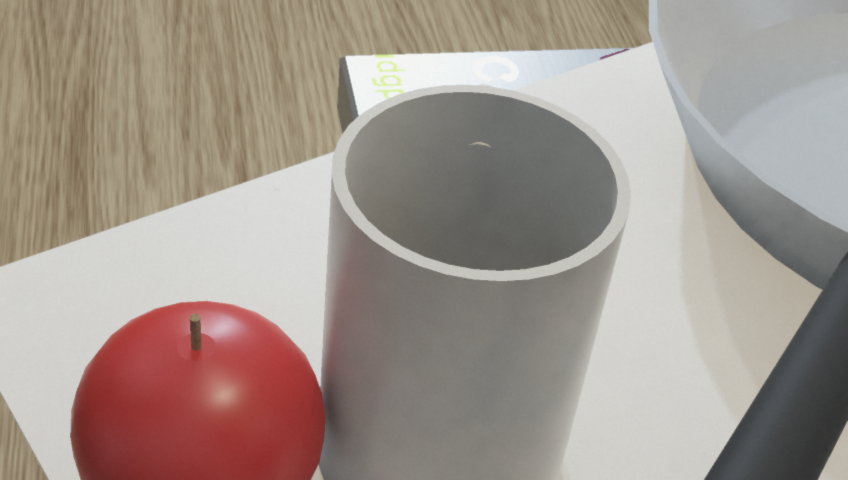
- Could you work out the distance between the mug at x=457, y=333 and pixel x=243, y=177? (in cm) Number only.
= 133.6
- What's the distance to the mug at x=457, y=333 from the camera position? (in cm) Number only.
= 28.4
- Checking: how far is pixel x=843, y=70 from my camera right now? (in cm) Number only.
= 51.7
